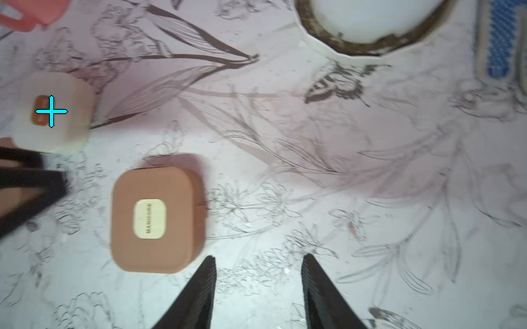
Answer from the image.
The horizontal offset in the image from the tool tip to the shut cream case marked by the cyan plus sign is 290 mm to the left.
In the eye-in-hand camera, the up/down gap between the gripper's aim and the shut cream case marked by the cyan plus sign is 30 mm up.
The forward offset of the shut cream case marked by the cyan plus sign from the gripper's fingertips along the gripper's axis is 191 mm.
